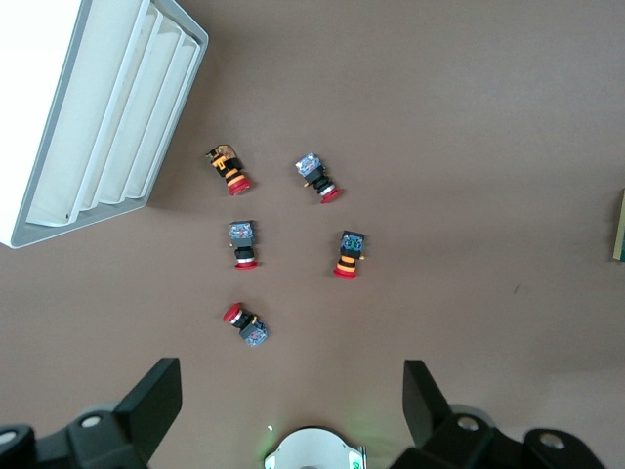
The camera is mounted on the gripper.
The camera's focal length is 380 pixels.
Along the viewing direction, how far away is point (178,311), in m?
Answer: 0.671 m
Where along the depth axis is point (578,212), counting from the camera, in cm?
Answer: 62.8 cm
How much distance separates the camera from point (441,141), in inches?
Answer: 23.7 in
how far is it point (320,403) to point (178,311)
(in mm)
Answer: 315 mm
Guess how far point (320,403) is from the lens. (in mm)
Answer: 712 mm
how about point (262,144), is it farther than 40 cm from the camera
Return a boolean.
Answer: true
